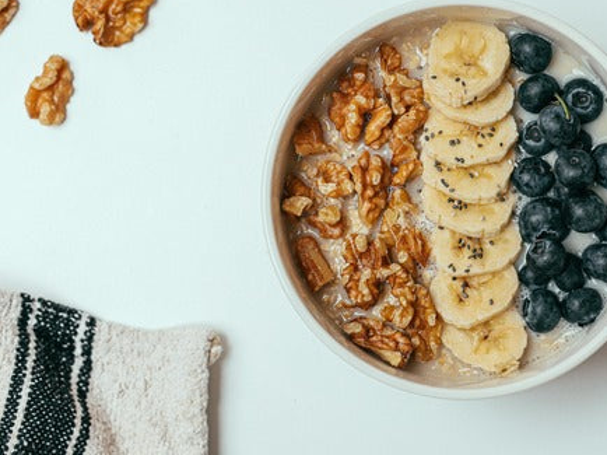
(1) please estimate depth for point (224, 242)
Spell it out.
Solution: twenty-three inches
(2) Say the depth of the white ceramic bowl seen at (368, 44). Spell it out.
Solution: twenty-two inches
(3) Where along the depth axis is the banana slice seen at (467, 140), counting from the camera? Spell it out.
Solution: twenty-two inches
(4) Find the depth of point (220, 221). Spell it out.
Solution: twenty-three inches
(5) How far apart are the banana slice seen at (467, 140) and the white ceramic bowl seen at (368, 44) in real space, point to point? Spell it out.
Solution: two inches
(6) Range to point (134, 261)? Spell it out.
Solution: twenty-three inches
